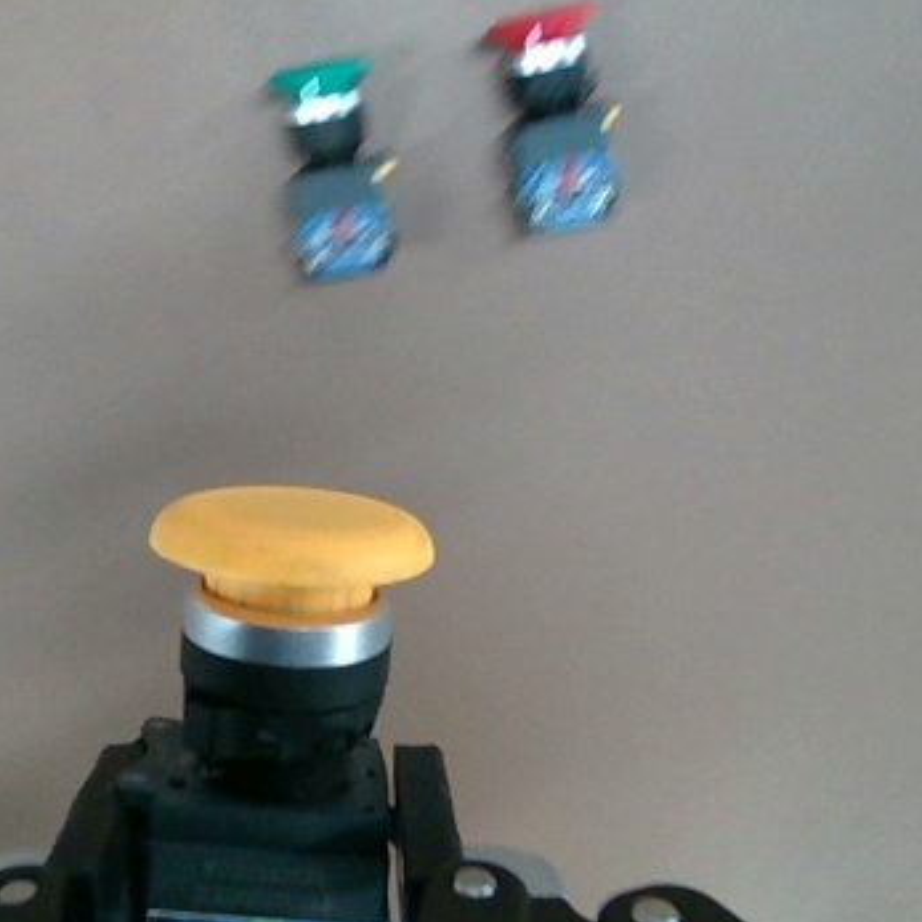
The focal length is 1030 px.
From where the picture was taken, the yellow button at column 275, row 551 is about 14.2 centimetres away.
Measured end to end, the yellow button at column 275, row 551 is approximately 3.9 centimetres.
